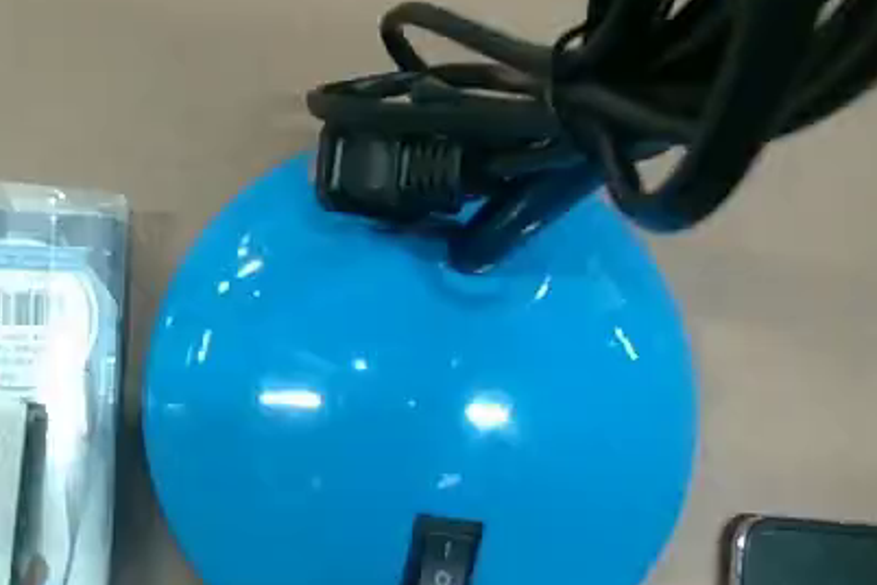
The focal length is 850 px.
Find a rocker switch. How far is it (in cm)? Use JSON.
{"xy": [446, 557], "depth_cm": 17.8}
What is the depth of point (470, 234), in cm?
18.0
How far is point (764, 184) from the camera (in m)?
0.241
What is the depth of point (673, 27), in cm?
10.4
